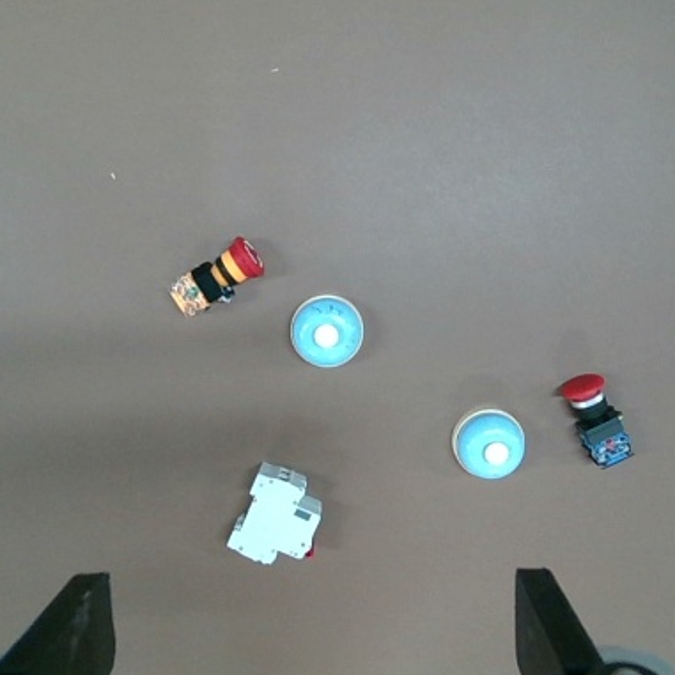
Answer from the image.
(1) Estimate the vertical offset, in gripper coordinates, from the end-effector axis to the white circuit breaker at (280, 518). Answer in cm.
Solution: down: 14.9 cm
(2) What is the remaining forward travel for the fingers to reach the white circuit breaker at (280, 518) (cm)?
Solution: 41.7 cm
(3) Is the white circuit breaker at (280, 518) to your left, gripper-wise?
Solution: yep
